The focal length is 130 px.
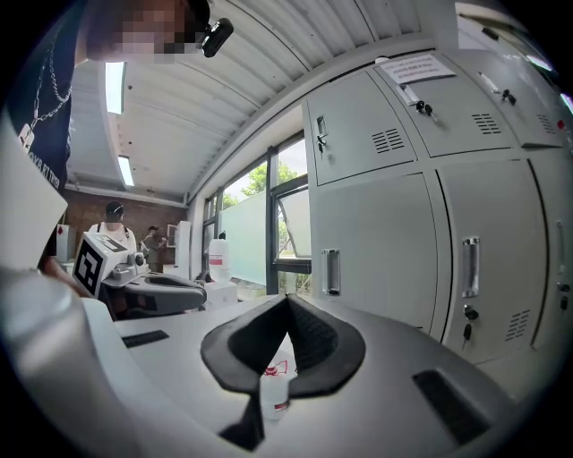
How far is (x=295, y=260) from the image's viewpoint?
129.2cm

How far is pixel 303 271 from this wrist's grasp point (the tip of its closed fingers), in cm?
115.8

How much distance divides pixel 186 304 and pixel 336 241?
30.9 cm

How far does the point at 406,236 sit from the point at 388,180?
0.416 feet

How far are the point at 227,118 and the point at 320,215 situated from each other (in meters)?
2.030

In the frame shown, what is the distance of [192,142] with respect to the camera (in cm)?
175.3

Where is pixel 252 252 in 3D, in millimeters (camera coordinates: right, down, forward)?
(-513, 367, 1877)

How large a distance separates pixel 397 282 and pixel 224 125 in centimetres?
235.7

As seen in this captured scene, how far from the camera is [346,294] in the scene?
0.277 metres

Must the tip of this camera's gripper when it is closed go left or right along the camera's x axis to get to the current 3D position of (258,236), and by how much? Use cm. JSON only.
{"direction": "left", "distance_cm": 39.5}

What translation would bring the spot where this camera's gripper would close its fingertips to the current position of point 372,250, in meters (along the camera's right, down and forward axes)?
(0.186, -0.005, 0.149)

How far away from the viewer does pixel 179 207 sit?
3.674 m

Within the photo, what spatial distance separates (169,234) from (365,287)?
4923 mm

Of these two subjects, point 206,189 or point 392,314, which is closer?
point 392,314

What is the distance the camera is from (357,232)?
0.927 ft

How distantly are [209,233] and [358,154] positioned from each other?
350.7 cm

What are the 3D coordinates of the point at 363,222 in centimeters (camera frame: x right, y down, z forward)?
(16.8, -1.1, 27.6)

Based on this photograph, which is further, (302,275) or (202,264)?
(202,264)

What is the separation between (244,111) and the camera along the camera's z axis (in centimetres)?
138.6

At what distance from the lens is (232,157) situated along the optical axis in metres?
1.893

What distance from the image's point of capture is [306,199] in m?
1.384

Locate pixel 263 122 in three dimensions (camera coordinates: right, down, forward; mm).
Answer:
(-296, -1273, 1400)

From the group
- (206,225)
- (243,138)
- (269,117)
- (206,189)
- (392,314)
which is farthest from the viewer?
(206,225)

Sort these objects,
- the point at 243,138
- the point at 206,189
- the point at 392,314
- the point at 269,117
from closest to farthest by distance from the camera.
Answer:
the point at 392,314, the point at 269,117, the point at 243,138, the point at 206,189

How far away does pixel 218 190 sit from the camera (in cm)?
284.5

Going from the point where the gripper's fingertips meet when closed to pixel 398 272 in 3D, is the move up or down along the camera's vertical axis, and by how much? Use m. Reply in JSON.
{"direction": "down", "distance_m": 0.036}

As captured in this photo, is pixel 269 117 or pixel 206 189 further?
pixel 206 189
